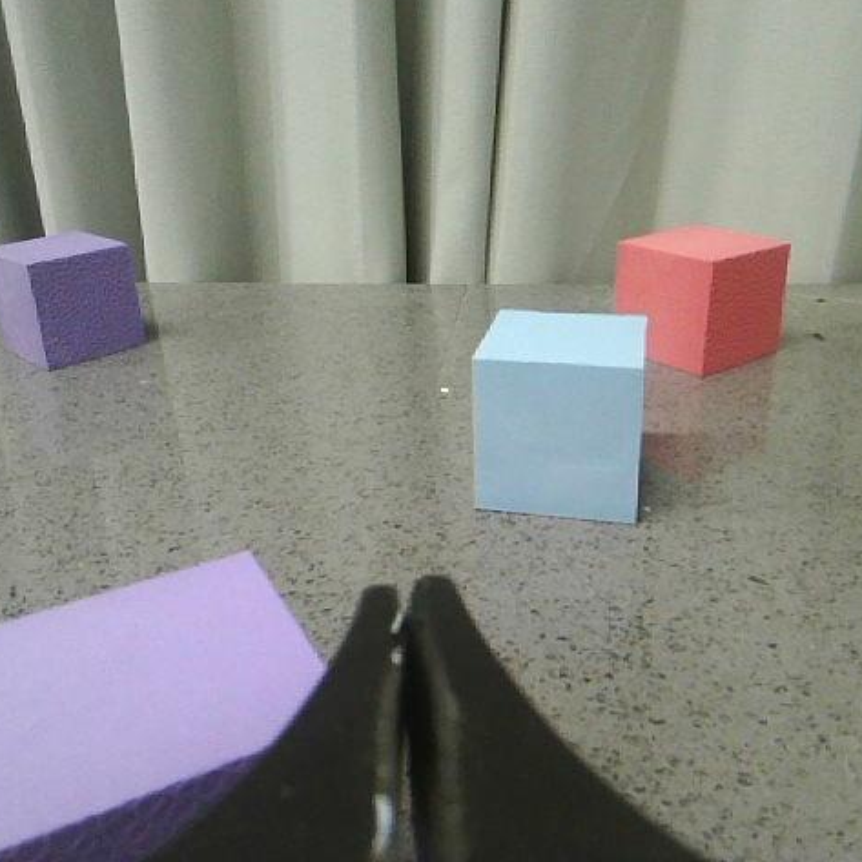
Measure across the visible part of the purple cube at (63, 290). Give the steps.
Actual size ≈ 7.7 cm
Endpoints: (53, 236), (78, 361)
Size in the image = sqrt((78 - 53)^2 + (361 - 236)^2) = 127 px
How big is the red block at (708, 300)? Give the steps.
Actual size ≈ 8.5 cm
Endpoints: (616, 290), (782, 309)
Size in the image = sqrt((782 - 616)^2 + (309 - 290)^2) = 167 px
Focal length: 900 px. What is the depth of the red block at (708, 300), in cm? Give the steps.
Distance from the camera = focal length * actual size / size in the image = 900 * 8.5 / 167 = 45.8 cm
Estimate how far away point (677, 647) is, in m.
0.259
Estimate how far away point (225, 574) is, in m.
0.195
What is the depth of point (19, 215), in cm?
69.8
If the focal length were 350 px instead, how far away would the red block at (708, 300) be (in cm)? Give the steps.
Distance from the camera = focal length * actual size / size in the image = 350 * 8.5 / 167 = 17.8 cm
